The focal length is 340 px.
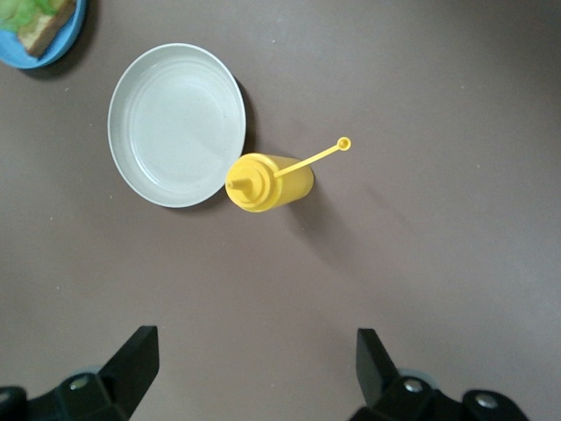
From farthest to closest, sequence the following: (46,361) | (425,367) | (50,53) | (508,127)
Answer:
(46,361), (50,53), (425,367), (508,127)

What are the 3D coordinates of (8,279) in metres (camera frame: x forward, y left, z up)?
(0.566, 0.462, -0.114)

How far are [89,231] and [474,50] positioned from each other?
54.4cm

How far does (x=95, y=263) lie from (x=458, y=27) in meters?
0.555

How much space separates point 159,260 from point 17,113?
33.4cm

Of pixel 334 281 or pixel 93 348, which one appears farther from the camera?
pixel 93 348

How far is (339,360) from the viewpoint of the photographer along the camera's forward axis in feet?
1.331

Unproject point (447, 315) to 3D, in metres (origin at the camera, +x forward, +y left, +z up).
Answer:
(0.364, -0.178, -0.112)

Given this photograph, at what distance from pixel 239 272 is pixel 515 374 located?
324 millimetres

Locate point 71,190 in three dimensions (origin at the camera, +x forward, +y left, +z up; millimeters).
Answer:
(508, 319, 32)

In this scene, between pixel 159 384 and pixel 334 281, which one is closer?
pixel 334 281

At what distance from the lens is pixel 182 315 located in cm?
46.8

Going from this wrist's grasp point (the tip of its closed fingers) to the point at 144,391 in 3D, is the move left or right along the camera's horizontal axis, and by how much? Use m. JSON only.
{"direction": "left", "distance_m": 0.045}

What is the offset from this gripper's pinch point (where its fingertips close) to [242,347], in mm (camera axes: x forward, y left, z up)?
(281, 42, -119)

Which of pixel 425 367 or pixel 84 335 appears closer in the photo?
pixel 425 367

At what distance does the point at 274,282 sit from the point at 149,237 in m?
0.191

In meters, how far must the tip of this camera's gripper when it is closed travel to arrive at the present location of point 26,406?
0.091

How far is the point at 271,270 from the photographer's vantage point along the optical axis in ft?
1.385

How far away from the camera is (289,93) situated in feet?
1.297

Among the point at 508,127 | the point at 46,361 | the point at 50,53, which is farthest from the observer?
the point at 46,361

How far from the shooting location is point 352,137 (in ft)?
1.242

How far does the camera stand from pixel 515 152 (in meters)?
0.334

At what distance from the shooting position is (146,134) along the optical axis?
45.0cm

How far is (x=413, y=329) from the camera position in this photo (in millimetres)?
376

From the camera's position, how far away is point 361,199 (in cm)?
38.0

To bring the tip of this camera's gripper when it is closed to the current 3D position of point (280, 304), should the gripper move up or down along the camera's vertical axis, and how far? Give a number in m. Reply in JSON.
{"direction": "down", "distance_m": 0.056}

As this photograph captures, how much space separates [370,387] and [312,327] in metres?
0.297
